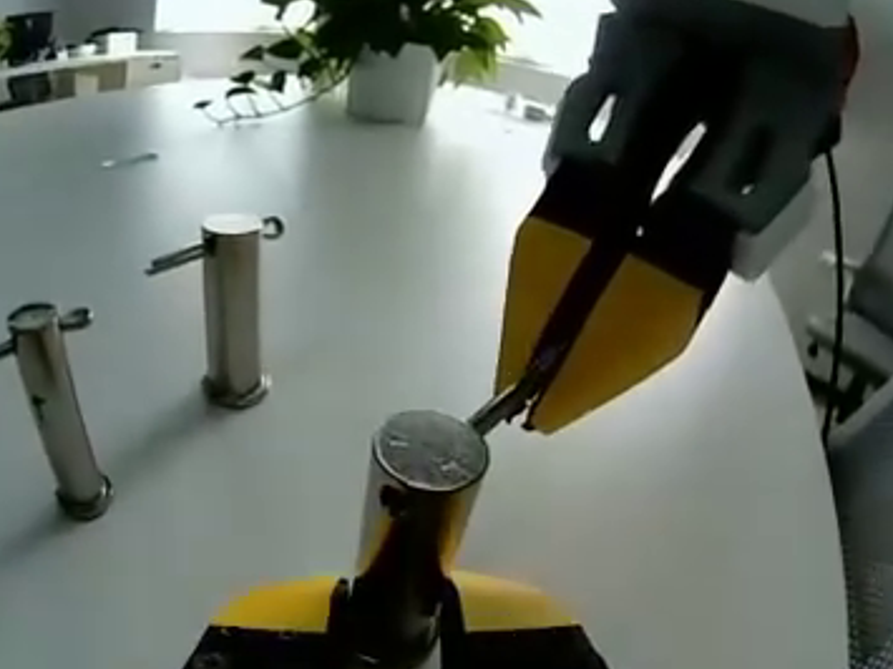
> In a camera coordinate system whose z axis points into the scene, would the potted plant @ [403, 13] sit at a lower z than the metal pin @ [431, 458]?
no
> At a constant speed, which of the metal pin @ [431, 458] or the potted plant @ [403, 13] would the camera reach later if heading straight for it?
the potted plant
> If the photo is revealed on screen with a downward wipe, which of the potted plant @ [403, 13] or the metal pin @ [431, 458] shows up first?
the potted plant
